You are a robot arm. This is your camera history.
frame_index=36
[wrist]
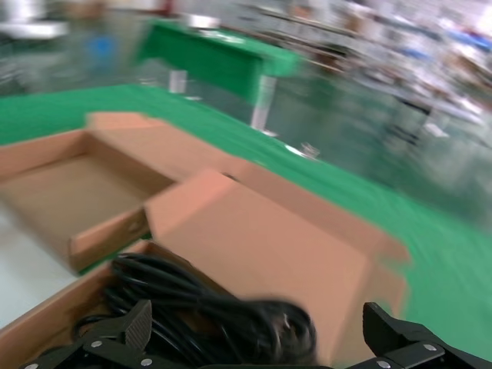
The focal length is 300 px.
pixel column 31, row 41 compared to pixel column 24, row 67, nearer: pixel column 24, row 67
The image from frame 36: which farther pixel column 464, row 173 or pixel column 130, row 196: pixel column 464, row 173
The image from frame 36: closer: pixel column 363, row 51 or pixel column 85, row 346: pixel column 85, row 346
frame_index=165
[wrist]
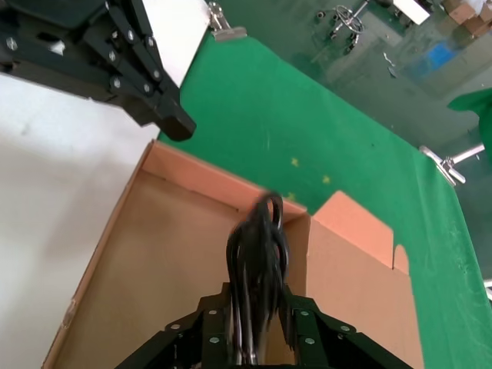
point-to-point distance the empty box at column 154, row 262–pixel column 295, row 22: 2.78 m
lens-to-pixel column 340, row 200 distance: 0.36 m
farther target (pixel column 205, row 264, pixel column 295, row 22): pixel column 295, row 22
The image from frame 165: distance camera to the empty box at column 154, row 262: 0.28 m
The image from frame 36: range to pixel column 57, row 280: 0.35 m
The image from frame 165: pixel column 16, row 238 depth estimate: 0.24 m
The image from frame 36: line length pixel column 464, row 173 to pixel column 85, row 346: 3.28 m
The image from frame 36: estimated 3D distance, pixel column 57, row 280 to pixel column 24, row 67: 3.83 m
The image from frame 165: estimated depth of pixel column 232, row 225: 0.34 m
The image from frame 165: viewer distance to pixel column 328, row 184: 0.46 m
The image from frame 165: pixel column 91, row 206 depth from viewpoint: 0.27 m
